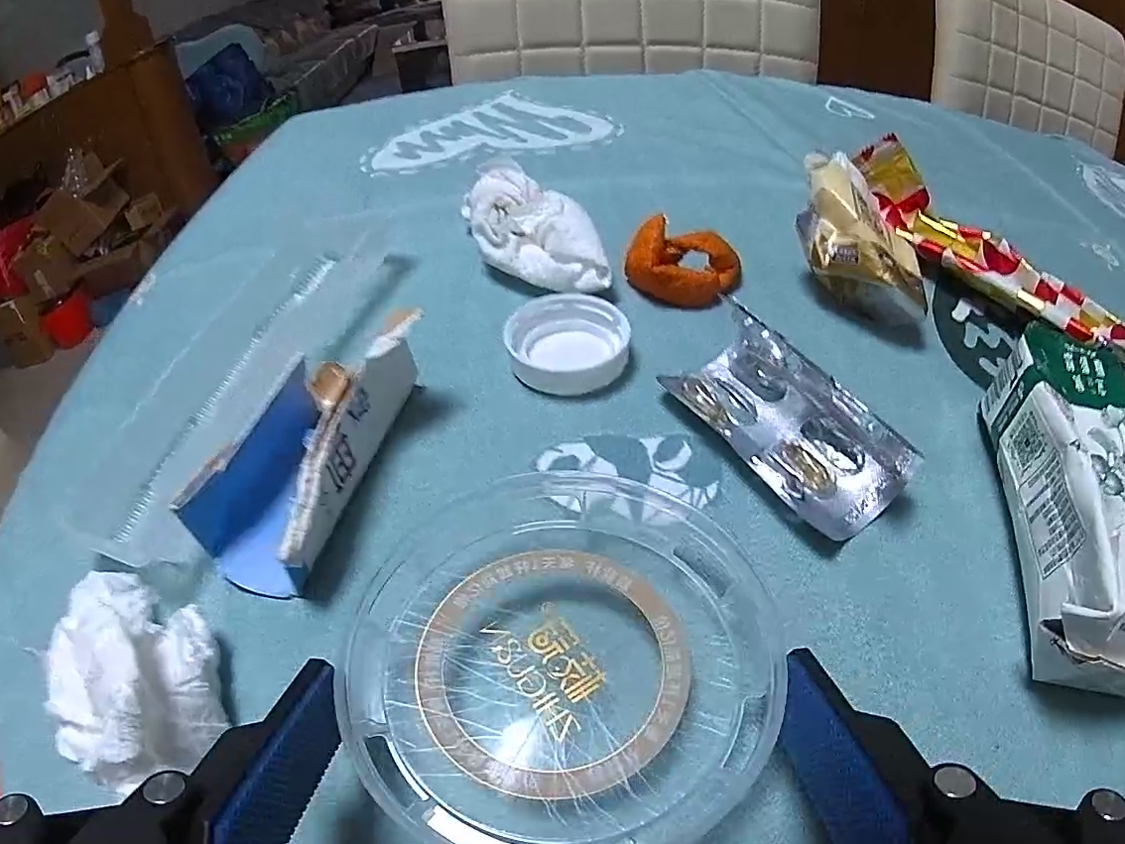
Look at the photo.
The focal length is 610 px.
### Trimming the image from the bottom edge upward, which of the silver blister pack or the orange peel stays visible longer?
the orange peel

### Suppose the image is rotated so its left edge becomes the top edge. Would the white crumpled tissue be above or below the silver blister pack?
above

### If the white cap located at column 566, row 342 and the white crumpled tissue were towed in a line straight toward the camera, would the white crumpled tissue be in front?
yes

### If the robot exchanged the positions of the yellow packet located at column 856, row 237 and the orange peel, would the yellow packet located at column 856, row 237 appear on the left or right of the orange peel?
left

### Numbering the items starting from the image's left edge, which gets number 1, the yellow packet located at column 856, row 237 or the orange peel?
the orange peel

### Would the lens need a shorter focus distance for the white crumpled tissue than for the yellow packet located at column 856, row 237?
yes

